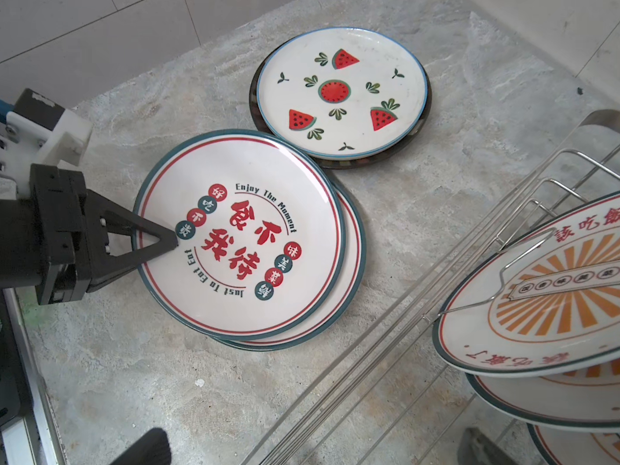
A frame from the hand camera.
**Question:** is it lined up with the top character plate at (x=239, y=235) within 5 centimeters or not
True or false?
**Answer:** false

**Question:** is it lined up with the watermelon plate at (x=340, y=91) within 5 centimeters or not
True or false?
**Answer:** false

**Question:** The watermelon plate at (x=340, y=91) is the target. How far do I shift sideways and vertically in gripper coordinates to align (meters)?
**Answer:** Move the gripper 0.049 meters to the right and 0.115 meters up.

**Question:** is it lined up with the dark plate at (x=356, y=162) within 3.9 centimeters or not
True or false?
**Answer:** false

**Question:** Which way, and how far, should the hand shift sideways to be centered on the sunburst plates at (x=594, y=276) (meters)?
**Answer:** Roughly 0.184 meters to the right.

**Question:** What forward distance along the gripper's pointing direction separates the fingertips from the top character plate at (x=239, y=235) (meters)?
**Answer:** The top character plate at (x=239, y=235): 0.231 meters.

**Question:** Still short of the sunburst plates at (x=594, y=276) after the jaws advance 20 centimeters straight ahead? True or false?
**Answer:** false

